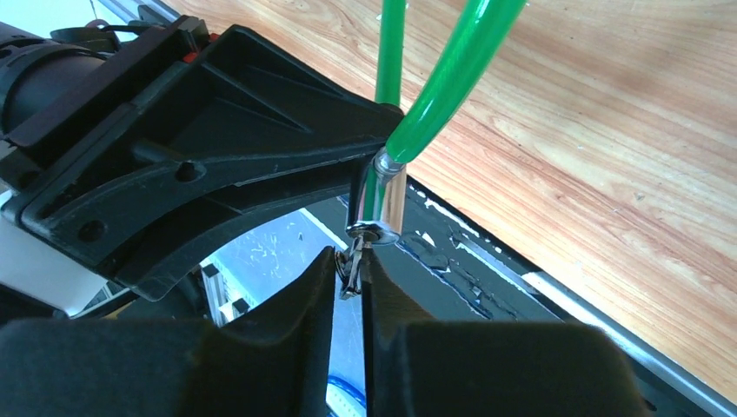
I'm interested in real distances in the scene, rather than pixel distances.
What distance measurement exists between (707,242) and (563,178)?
70 millimetres

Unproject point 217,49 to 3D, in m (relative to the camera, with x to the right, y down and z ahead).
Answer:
(-0.056, -0.059, 0.140)

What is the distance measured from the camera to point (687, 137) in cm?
16.6

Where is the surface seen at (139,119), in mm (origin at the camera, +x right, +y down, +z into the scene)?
(-73, -28, 120)

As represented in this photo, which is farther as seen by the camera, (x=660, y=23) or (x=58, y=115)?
(x=660, y=23)

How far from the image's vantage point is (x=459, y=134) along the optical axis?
24.7 centimetres

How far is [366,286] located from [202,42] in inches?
4.65

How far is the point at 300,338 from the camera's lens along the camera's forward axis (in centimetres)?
6.4

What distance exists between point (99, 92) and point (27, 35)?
0.075 m

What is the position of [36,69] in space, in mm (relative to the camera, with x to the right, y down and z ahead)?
(-122, -51, 138)

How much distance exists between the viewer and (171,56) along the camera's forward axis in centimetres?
14.2

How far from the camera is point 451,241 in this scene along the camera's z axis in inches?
11.53

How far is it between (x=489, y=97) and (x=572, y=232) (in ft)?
0.310

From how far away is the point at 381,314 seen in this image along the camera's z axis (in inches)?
3.15

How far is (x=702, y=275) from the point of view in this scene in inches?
7.32

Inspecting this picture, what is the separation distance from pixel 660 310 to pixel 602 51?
146 mm

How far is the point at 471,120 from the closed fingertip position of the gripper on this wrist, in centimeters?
13.6

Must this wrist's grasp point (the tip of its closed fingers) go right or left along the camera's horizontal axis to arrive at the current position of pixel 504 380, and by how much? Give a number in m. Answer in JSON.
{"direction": "right", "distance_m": 0.017}

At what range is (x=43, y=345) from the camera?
0.032 meters

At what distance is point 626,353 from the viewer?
0.767 ft

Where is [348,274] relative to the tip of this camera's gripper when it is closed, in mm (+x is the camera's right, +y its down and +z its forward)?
(0, 5, -15)

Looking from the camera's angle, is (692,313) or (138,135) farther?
(692,313)

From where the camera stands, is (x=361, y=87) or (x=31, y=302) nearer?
(x=31, y=302)

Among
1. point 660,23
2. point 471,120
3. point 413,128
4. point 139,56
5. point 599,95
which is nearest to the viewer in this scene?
point 413,128

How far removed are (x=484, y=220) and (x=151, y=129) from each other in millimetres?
211

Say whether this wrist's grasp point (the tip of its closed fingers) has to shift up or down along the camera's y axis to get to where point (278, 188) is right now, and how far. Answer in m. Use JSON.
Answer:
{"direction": "up", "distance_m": 0.027}

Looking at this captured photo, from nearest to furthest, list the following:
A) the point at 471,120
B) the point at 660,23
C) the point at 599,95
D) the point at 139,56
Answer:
the point at 139,56
the point at 660,23
the point at 599,95
the point at 471,120
